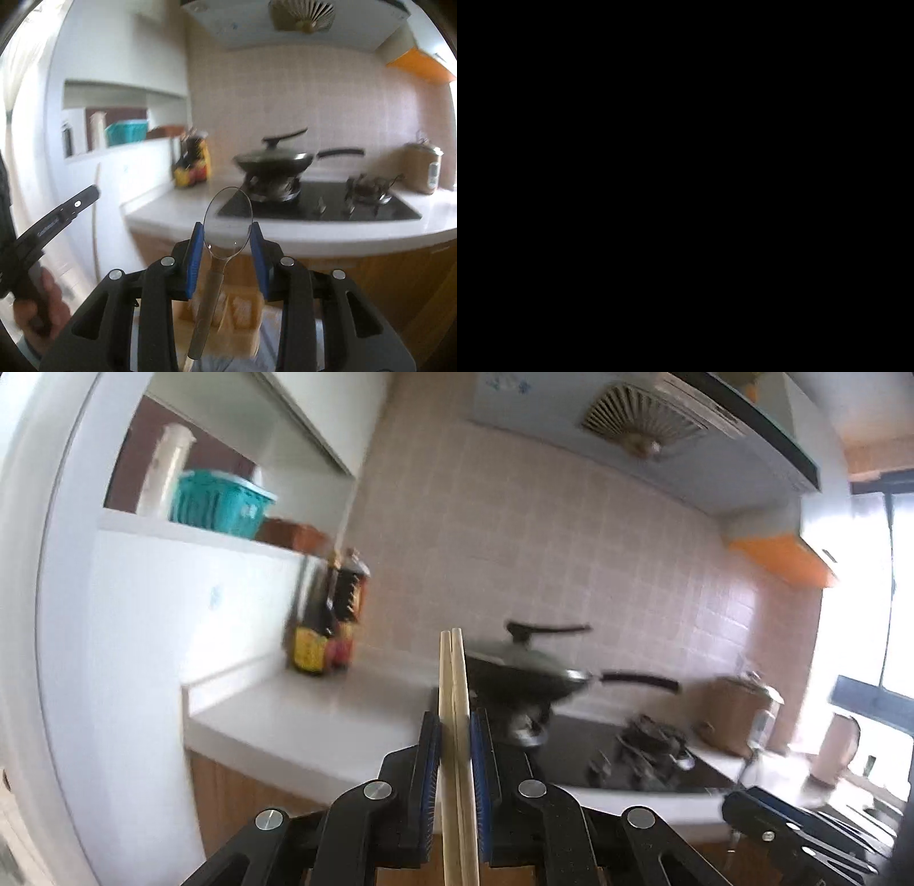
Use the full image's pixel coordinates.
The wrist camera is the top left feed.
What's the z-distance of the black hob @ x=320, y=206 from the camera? Approximately 18.6 in.
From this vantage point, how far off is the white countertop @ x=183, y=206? Estimated at 25.0 in.
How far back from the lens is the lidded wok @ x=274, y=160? I'd estimate 20.9 in.
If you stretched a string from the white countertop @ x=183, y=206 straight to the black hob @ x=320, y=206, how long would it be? My estimate is 18.5 in.
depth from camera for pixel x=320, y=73 I'd estimate 27.3 in.
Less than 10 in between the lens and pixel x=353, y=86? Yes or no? no
